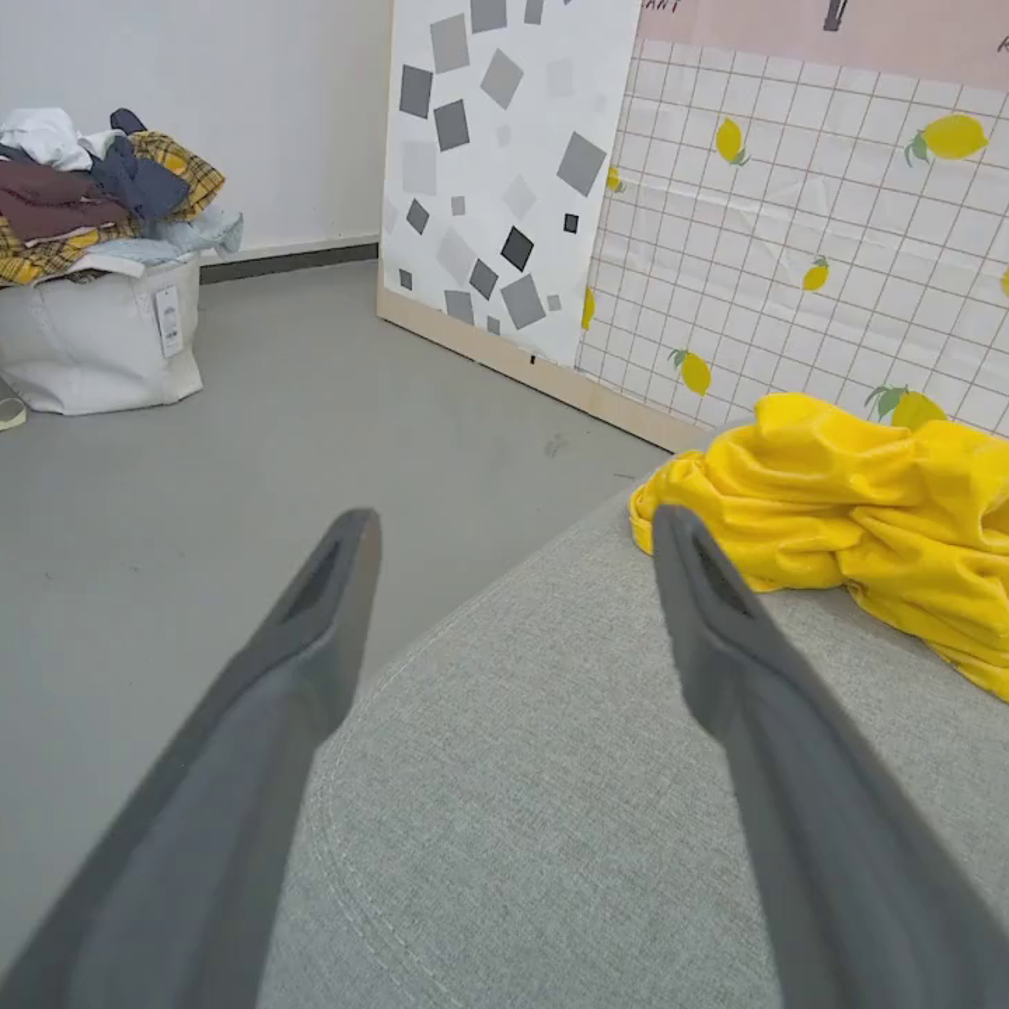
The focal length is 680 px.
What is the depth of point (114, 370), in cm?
109.9
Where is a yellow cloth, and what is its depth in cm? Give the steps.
Location: (929, 516)
Edges: (892, 625), (973, 430)
Size in the image = sqrt((973 - 892)^2 + (625 - 430)^2) = 211 px
Real size ≈ 9.6 cm
Distance from the camera = focal length * real size / size in the image = 680 * 9.6 / 211 = 30.9 cm
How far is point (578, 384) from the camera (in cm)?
128.9
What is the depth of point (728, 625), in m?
0.082
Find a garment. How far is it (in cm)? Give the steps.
Location: (51, 201)
Edges: (24, 239), (41, 166)
Size in the image = sqrt((41 - 24)^2 + (239 - 166)^2) = 75 px
Real size ≈ 10.2 cm
Distance from the camera = focal length * real size / size in the image = 680 * 10.2 / 75 = 92.5 cm
